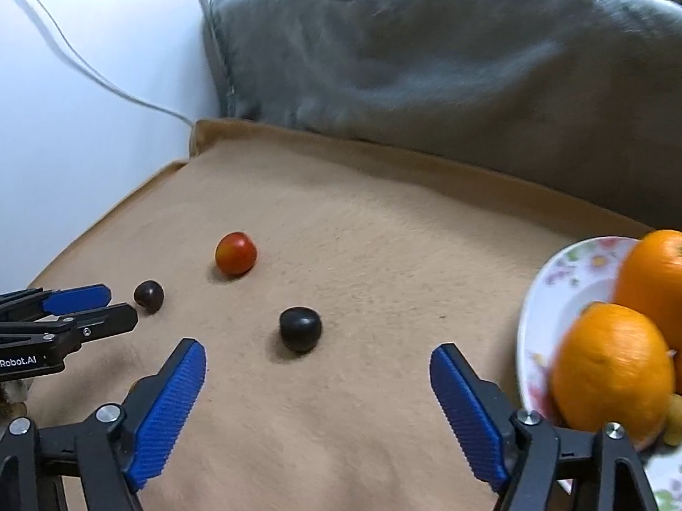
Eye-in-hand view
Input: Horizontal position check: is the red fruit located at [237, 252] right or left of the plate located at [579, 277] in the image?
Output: left
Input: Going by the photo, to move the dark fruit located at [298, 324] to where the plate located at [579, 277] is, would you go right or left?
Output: right
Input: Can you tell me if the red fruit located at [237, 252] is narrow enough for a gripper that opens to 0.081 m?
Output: yes
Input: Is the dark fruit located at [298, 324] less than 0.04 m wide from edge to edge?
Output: yes
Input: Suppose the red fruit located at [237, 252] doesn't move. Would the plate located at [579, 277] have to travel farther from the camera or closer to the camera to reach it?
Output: farther
